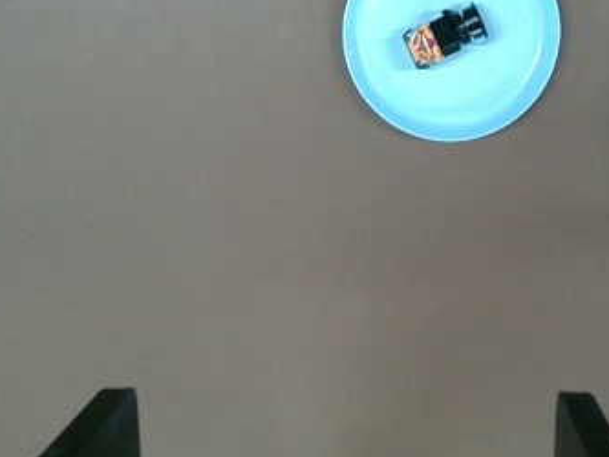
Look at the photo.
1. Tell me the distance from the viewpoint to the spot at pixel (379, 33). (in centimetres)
60.3 cm
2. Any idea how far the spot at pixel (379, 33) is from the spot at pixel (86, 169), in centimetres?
30.3 cm
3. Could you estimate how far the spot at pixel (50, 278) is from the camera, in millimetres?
730 mm
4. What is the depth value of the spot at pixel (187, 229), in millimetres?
693 mm
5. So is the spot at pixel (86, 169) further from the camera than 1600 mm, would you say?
nope
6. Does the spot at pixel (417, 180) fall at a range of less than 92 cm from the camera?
yep
